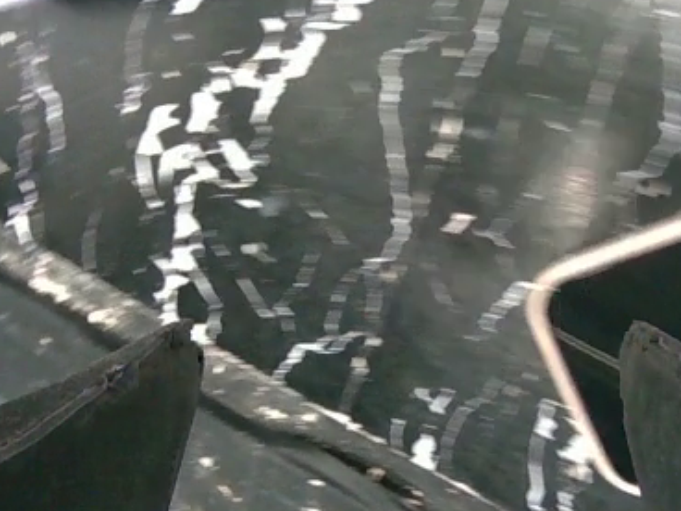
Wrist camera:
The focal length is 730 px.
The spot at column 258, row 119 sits 9.8 inches from the camera.
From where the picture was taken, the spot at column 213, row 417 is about 12.1 inches away.
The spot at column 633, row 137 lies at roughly 7.7 inches from the camera.
